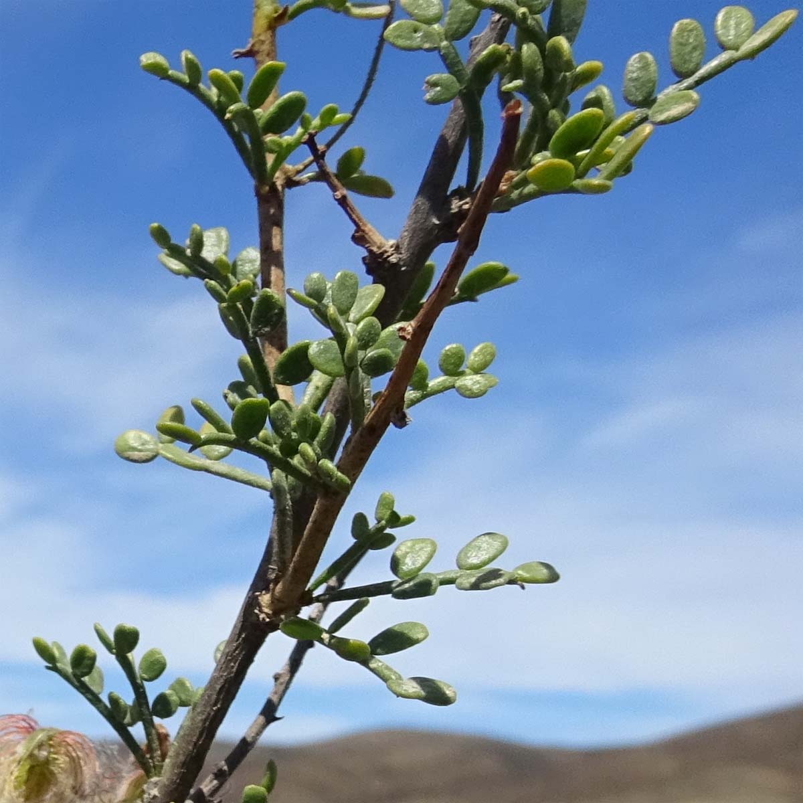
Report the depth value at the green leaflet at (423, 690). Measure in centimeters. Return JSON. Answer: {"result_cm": 16.4}
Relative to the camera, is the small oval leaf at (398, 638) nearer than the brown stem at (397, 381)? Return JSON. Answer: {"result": false}
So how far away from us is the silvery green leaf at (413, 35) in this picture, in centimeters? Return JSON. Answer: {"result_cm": 16.3}
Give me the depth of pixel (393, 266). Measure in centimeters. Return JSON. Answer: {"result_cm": 17.4}
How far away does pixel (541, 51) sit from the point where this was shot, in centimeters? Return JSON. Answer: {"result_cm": 16.0}
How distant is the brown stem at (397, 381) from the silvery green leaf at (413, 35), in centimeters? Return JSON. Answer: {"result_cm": 4.4}
